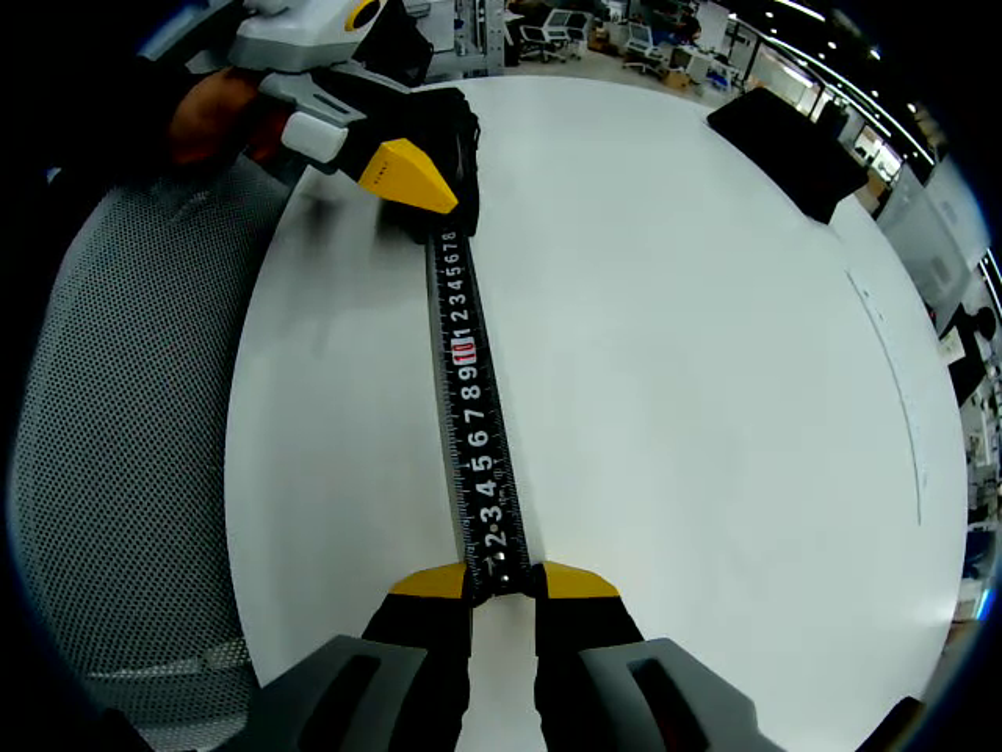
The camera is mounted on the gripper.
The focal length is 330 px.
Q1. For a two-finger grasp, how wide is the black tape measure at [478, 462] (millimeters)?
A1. My estimate is 23 millimeters.

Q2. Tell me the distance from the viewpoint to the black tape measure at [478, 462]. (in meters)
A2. 0.120 meters or so.

